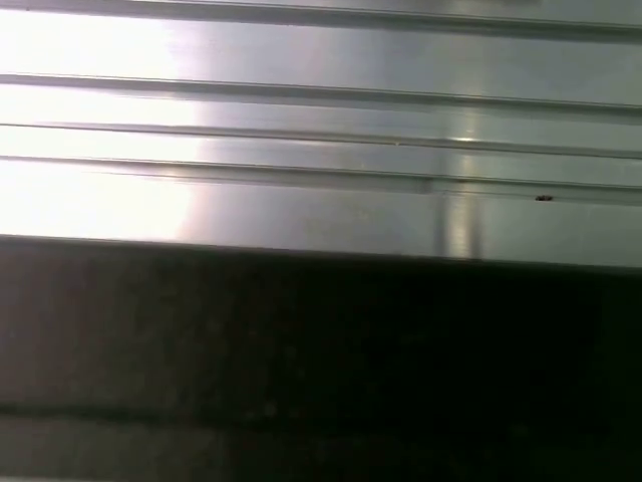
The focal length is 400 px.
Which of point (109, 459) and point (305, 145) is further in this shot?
point (305, 145)

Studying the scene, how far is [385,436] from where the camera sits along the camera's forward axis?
12.5cm

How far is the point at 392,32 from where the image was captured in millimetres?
193

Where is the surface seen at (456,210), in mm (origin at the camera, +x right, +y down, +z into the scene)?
(68, -17, 196)

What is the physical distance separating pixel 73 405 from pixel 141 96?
0.467 ft

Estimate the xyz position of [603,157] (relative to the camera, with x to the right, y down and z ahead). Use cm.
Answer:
(14.2, -4.4, 19.7)

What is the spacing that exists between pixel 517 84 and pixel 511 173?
0.140ft

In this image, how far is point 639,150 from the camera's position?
0.643ft

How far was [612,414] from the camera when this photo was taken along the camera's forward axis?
12.9 centimetres

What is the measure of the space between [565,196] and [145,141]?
8.33 inches

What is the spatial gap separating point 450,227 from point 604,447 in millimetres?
104

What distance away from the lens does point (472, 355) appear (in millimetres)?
128

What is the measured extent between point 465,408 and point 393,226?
3.66 inches

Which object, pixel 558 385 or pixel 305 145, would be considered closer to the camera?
pixel 558 385

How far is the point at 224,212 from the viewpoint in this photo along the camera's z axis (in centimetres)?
19.5

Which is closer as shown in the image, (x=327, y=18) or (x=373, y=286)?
(x=373, y=286)

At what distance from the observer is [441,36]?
0.193 m

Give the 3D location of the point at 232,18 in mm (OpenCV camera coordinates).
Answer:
(-42, -111, 193)

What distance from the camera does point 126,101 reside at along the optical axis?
0.641 feet

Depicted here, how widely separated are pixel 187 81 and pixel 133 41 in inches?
1.29

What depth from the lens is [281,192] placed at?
7.76 inches
